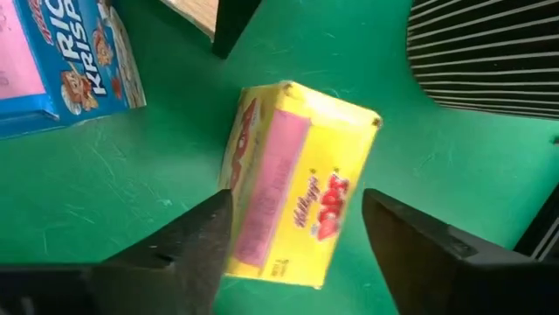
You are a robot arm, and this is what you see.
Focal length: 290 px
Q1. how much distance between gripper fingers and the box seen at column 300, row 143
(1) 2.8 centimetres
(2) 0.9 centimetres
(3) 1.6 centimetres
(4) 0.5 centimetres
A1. 1

